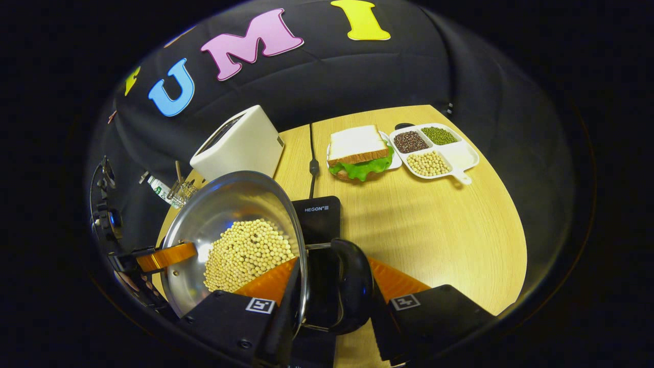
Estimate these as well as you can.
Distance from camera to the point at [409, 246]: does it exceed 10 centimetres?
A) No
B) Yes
B)
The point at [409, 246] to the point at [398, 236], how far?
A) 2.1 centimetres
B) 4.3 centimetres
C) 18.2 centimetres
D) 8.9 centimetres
A)
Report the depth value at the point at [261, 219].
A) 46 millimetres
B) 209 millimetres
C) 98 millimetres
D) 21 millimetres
B)
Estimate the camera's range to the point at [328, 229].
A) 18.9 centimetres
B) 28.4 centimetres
A)
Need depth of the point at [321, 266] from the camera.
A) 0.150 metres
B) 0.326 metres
A)
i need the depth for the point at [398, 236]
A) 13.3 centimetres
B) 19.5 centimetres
B)
